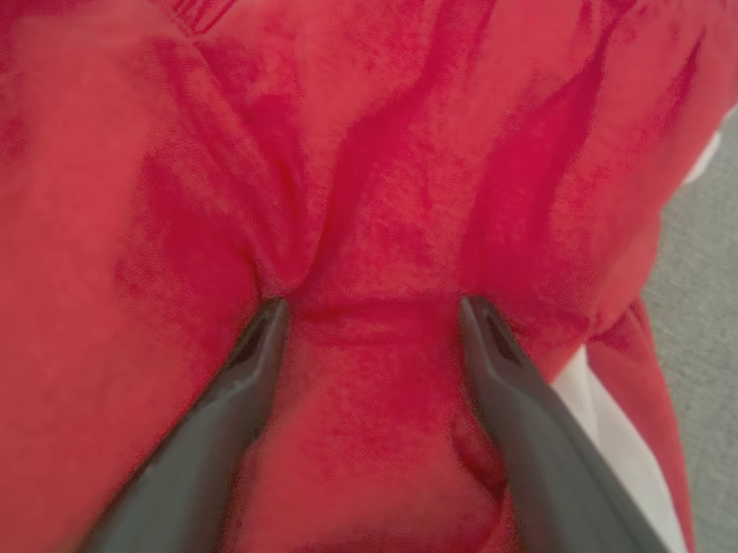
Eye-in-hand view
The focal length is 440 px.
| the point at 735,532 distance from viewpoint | 0.077 m |
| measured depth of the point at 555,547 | 0.060 m |
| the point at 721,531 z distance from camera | 0.077 m |
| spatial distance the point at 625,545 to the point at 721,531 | 0.043 m |
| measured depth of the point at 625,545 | 0.054 m |
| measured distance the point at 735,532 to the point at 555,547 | 0.049 m |
